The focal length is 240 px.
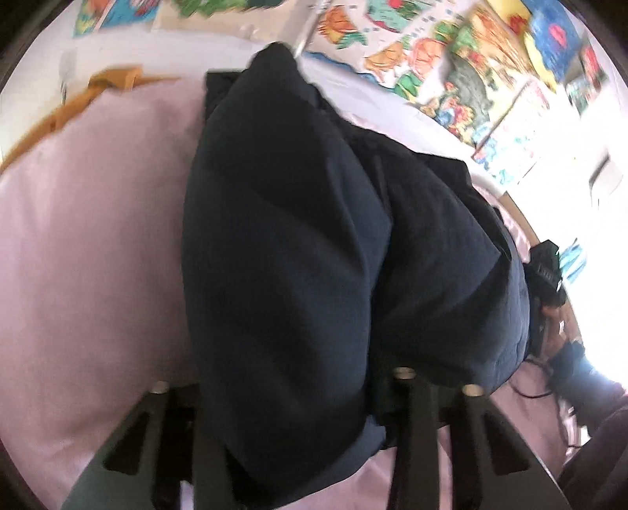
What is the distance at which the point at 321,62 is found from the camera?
1.127 ft

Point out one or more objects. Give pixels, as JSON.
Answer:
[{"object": "orange cloth", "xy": [70, 106]}, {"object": "big dark blue puffy jacket", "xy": [298, 243]}, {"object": "pink bed sheet", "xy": [86, 243]}]

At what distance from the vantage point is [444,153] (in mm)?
575

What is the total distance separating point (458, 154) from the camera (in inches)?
22.81

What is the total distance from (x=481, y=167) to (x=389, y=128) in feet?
1.25

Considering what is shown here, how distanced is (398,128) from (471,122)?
23.5cm

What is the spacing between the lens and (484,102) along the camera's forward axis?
1.359 feet

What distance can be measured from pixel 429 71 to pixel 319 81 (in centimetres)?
25.3

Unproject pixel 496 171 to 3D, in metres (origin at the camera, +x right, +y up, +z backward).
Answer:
(0.630, 0.324, -0.628)

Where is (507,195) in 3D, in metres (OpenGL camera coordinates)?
(0.655, 0.234, -0.612)

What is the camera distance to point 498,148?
0.54 metres

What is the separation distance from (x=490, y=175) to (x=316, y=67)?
2.212 ft

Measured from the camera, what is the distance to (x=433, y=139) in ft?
1.76

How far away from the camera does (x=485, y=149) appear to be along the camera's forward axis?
1.811 ft

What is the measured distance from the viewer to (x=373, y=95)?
16.59 inches
